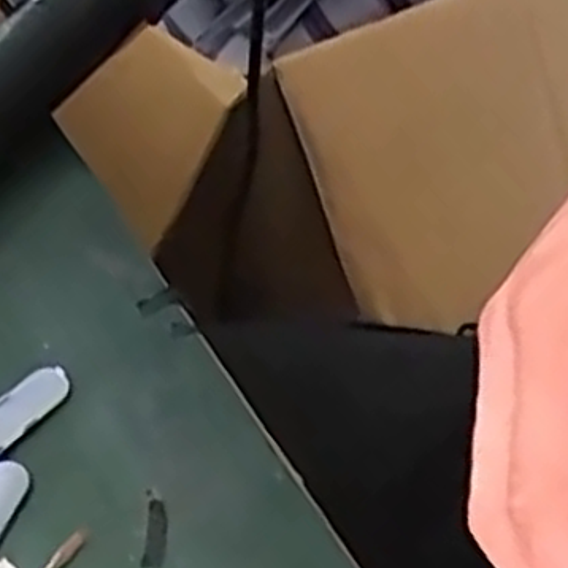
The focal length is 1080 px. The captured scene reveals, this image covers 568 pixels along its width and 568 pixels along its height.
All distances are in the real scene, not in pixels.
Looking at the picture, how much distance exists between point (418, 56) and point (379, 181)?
2.79 inches

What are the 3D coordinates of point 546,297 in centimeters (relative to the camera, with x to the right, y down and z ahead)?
(5.5, 0.3, 24.0)

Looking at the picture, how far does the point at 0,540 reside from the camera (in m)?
0.31

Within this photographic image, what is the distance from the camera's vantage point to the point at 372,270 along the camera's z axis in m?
0.64

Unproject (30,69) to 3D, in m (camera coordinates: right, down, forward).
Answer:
(-0.094, -0.080, 0.402)

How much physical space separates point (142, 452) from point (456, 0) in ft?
1.29

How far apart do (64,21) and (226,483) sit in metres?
0.20

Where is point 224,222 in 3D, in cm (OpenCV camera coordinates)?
(-3.5, -3.4, 62.6)

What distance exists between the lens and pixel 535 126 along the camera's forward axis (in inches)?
26.02

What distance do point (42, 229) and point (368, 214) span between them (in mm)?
275

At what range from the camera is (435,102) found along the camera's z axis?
64.2cm

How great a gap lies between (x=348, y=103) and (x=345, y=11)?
42.8 cm

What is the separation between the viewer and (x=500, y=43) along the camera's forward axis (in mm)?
648

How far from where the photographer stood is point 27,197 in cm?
39.6

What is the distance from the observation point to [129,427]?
0.34m

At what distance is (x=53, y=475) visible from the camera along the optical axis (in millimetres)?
329

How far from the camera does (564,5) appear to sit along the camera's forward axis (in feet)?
2.14
